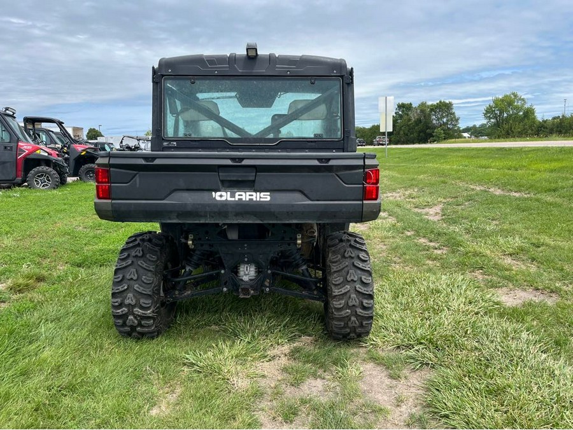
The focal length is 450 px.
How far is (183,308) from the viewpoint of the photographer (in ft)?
12.7

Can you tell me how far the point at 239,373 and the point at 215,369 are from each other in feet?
0.52

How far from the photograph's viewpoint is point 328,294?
3297 mm

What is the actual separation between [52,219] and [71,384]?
611 cm

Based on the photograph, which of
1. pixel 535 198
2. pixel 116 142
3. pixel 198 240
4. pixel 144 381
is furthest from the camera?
pixel 116 142

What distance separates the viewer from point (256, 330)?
3424mm

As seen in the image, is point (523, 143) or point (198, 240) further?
point (523, 143)

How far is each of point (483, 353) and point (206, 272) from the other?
2036 millimetres

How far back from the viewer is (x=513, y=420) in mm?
2309

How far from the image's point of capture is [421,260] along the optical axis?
5.41 m

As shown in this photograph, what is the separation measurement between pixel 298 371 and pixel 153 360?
3.19ft

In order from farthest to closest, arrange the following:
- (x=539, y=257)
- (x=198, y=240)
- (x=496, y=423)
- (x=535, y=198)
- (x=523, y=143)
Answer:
(x=523, y=143) → (x=535, y=198) → (x=539, y=257) → (x=198, y=240) → (x=496, y=423)

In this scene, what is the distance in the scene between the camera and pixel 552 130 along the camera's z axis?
49.0 metres

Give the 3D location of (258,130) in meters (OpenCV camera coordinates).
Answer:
(-0.24, -0.70, 3.76)

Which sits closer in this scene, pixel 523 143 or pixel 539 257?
pixel 539 257

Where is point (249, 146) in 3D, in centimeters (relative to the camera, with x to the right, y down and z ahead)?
(-30, -56, 368)

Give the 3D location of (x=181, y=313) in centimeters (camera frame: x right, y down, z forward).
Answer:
(-87, 83, 378)

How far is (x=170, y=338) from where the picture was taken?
3.38 meters

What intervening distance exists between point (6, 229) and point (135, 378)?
533 centimetres

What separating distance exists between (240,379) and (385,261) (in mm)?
3051

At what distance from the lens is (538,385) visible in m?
2.53

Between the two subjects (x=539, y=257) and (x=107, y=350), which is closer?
(x=107, y=350)

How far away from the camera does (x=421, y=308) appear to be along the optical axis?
372 centimetres
